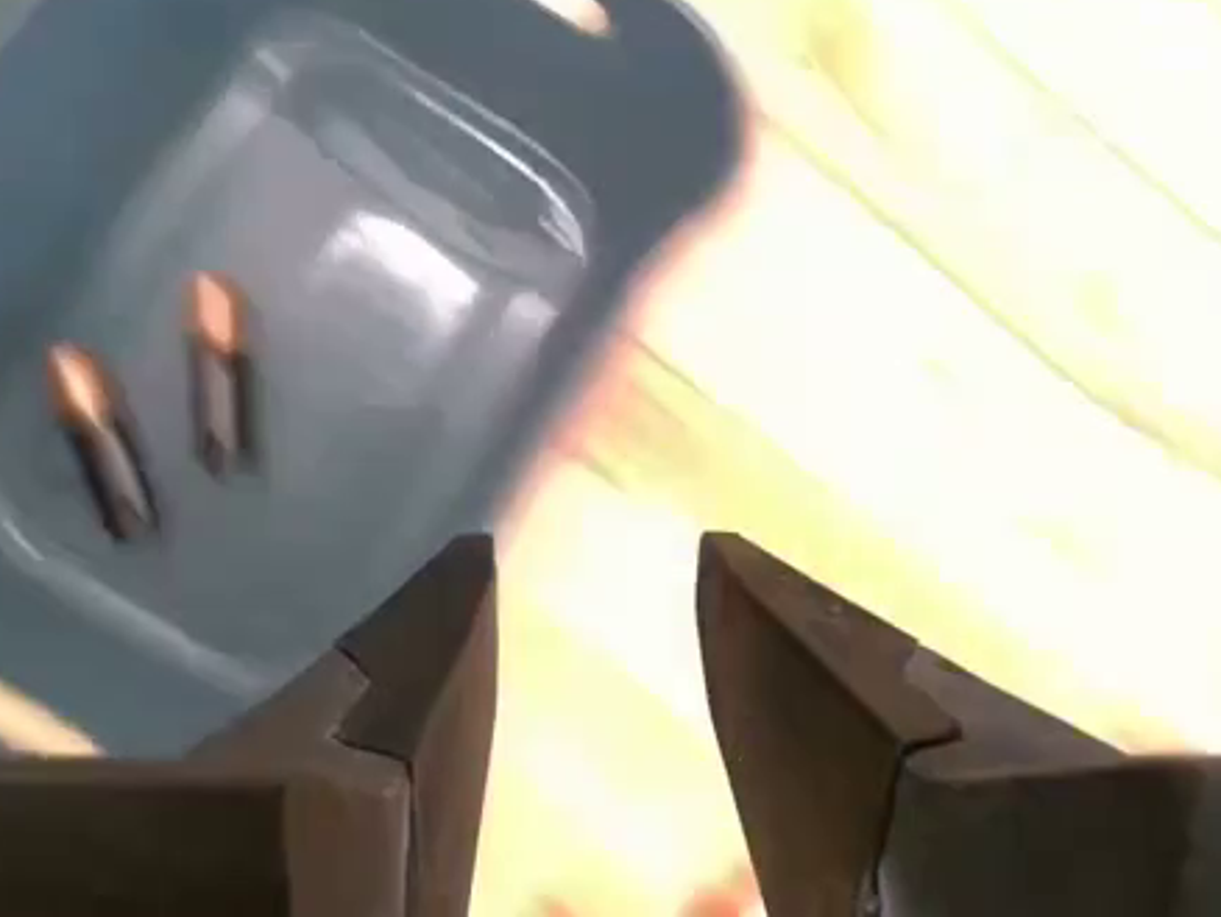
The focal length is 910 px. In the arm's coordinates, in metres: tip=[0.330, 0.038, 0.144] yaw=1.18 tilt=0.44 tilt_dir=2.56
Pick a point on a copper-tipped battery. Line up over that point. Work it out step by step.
Copper-tipped battery: at (98, 438)
Spot straight below the gripper: (492, 530)
Gap right in the picture ≈ -0.105 m
Gap up in the picture ≈ 0.025 m
Picture right, in the arm's axes = (cos(yaw), sin(yaw)) = (cos(1.18), sin(1.18)) = (0.381, 0.925)
Picture up, in the arm's axes = (-sin(yaw), cos(yaw)) = (-0.925, 0.381)
Move = gap right * picture right + gap up * picture up = -0.105 * (0.381, 0.925) + 0.025 * (-0.925, 0.381) = (-0.063, -0.088) m
New position = tip + move = (0.330, 0.038) + (-0.063, -0.088) = (0.267, -0.050) m
Distance to move = sqrt((-0.063)^2 + (-0.088)^2) = 0.108 m
Lined up already (within 0.02 m)? 0.108 >= 0.02, so no
